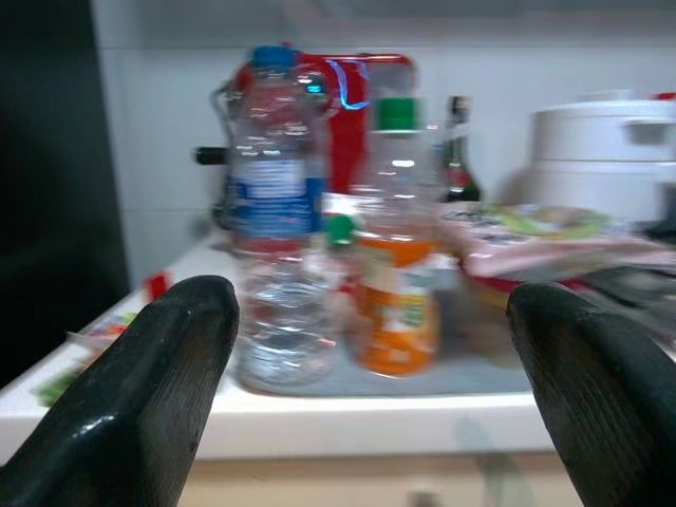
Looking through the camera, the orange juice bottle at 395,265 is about 27.1 centimeters away.
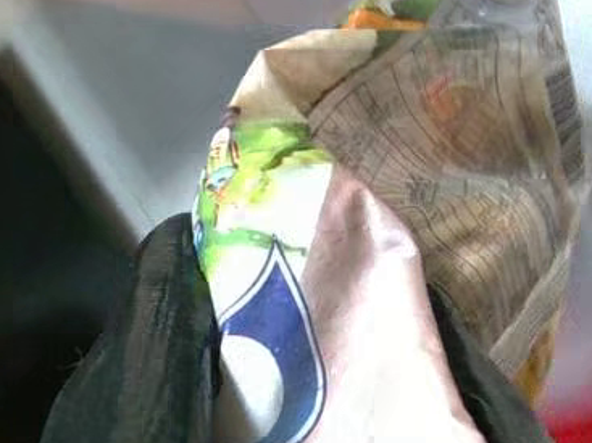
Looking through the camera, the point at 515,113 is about 12.1 centimeters away.
